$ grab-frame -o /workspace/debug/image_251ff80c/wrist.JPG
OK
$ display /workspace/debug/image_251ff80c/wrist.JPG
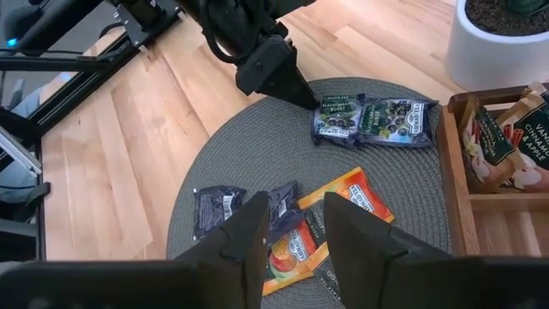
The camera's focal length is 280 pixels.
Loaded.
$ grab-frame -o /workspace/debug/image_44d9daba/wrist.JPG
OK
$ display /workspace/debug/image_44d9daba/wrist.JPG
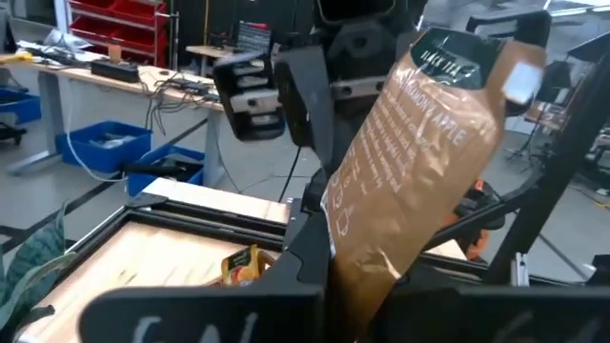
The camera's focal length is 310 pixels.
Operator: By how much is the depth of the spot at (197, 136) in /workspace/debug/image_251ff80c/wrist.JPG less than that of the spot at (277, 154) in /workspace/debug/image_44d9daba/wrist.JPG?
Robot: 302.4cm
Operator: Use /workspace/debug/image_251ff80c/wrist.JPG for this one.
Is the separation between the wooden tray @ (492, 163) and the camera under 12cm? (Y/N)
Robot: N
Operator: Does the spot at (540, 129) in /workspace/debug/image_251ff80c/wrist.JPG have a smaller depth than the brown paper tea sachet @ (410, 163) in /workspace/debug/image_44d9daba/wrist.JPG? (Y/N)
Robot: N
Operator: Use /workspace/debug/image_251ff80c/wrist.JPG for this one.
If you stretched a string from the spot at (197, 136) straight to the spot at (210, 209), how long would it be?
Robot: 12.5cm
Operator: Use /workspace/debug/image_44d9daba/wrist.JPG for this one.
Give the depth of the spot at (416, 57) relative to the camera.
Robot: 7.8cm
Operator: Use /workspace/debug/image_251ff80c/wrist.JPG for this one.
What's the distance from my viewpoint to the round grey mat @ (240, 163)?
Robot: 36.4cm
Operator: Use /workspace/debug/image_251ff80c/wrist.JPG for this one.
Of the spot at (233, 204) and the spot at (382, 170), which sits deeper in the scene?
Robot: the spot at (233, 204)
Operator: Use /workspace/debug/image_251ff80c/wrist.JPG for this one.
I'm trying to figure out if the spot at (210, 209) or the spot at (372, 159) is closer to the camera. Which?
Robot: the spot at (372, 159)
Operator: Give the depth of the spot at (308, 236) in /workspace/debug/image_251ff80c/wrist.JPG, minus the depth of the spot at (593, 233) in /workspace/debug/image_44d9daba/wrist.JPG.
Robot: -273.7cm
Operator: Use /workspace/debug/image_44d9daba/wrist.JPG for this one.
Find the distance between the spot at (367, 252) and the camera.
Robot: 6.9cm
